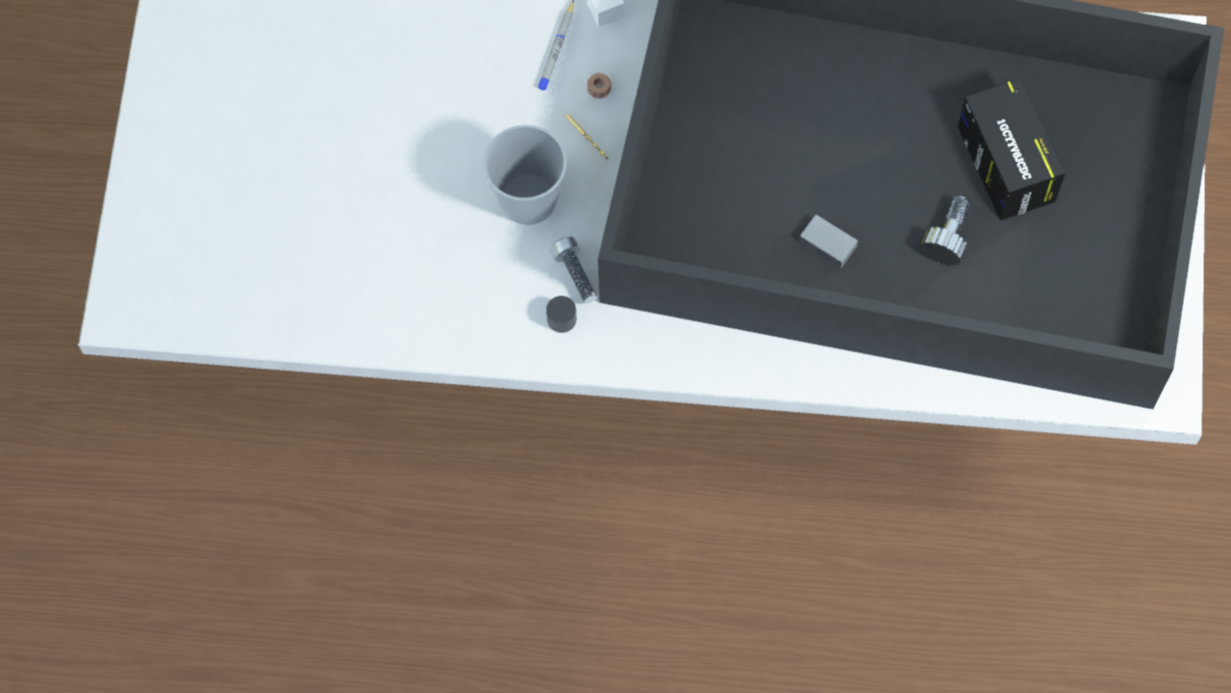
Judging by the image, how wide do you think the box at <1011, 149> is?
=> 0.08 metres or so.
The box at <1011, 149>, length end to end?
=> 0.14 metres end to end.
Distance of the box at <1011, 149> from the lens?
=> 2.90 metres.
